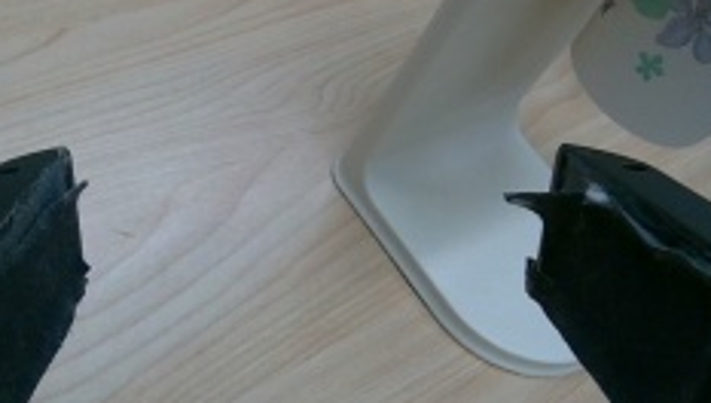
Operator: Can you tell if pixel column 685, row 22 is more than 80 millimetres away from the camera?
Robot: yes
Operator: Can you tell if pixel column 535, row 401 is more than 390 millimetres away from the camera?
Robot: no
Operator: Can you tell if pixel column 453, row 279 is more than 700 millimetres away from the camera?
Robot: no
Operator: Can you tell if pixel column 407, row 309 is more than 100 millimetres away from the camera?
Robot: yes
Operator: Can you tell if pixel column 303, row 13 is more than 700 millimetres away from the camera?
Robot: no
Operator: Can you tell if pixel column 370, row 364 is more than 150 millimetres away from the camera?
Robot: yes
